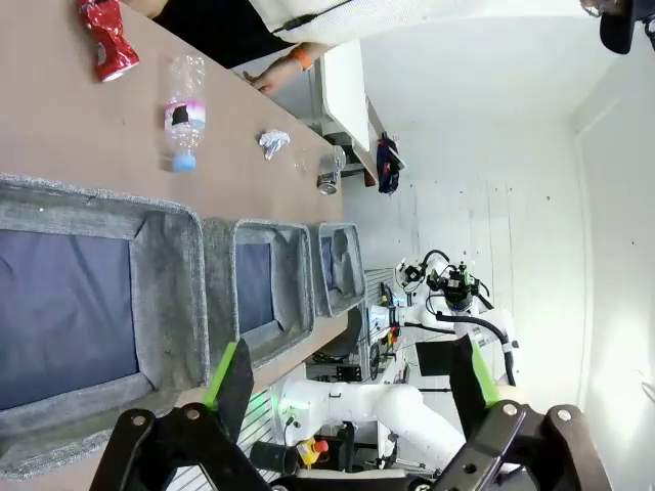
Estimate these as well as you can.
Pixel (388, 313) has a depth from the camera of 2211 mm.
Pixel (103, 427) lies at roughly 276 mm from the camera.
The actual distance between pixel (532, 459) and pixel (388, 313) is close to 2171 mm.
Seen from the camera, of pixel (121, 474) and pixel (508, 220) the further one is pixel (508, 220).
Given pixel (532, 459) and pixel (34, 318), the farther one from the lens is pixel (34, 318).
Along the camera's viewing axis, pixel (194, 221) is 401 mm out.
